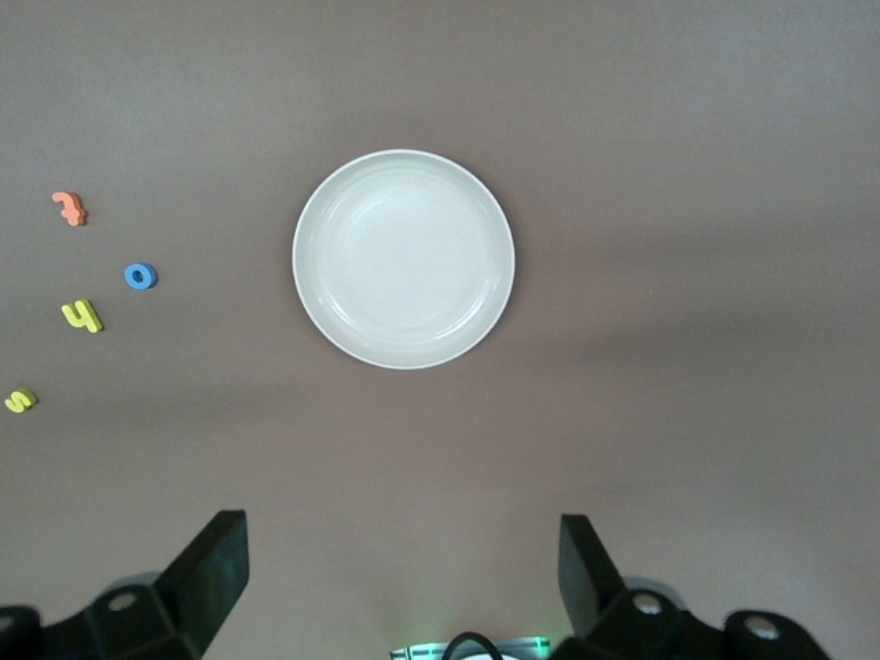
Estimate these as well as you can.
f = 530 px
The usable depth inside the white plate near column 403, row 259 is 1.5 centimetres.
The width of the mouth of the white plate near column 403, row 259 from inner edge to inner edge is 18.6 centimetres.
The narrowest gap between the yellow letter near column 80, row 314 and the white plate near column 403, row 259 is 20.7 centimetres.
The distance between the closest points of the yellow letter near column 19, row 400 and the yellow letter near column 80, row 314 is 9.7 centimetres.
